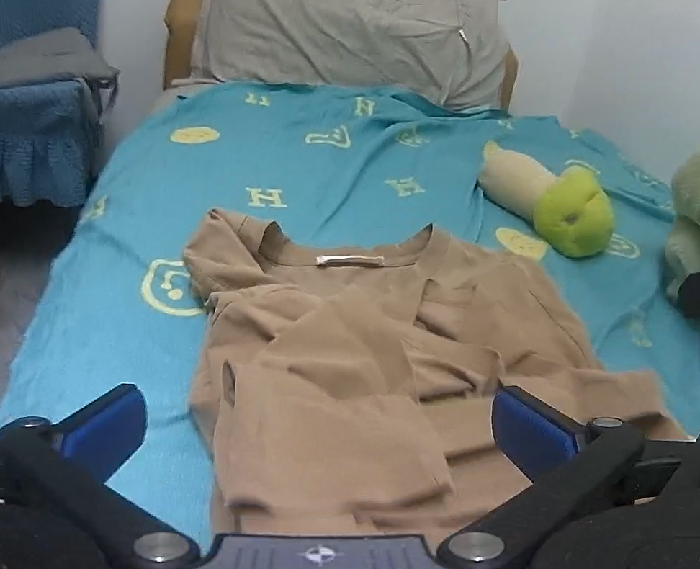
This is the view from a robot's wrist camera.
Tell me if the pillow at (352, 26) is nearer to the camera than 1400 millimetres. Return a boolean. True
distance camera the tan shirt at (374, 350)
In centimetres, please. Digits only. 34.1
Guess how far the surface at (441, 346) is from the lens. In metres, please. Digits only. 0.372
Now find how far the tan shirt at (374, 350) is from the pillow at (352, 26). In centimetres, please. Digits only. 85.8
